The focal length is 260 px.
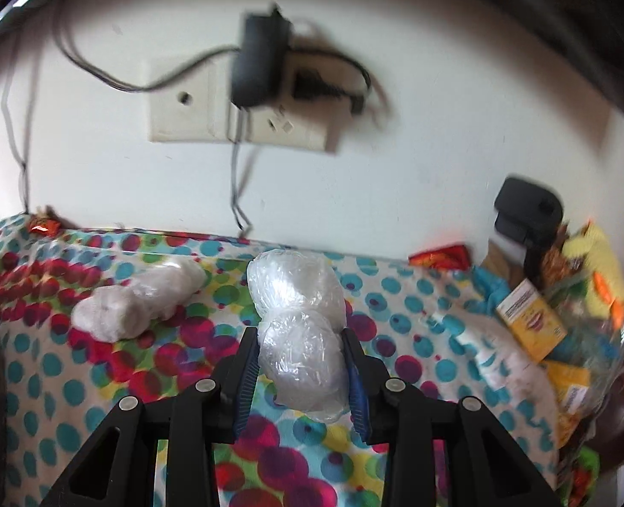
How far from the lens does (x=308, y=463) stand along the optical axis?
138 millimetres

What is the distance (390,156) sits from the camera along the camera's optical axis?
23.7cm

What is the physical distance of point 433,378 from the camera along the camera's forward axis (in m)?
0.203

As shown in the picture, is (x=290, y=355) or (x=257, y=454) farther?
(x=257, y=454)

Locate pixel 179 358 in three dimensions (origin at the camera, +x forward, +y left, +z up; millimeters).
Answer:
(180, 106, -83)

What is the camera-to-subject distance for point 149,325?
0.193m

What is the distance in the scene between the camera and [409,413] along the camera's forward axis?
0.060 m

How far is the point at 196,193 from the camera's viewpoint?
0.841ft

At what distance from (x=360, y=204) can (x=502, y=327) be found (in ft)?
0.683

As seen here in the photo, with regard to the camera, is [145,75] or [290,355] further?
[145,75]

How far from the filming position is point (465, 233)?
0.296m

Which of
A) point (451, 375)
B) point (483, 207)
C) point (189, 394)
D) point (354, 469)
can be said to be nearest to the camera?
point (189, 394)

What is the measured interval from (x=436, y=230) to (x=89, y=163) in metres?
0.425

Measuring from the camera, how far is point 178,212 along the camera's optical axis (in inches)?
10.63

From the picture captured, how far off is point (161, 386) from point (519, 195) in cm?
37.6

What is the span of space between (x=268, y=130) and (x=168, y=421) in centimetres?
22.0

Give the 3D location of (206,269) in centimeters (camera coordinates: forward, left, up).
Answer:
(25.5, 10.8, -1.5)

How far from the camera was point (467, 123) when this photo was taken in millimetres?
206

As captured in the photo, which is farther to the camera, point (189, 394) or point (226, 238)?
point (226, 238)

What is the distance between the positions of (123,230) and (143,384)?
0.681 ft

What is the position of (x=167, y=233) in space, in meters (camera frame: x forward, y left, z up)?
(0.282, 0.173, 0.026)

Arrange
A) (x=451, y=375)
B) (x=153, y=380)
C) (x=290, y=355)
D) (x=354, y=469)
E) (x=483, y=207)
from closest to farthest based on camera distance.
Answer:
(x=290, y=355)
(x=354, y=469)
(x=153, y=380)
(x=451, y=375)
(x=483, y=207)

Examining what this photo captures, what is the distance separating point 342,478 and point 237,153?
0.283 meters
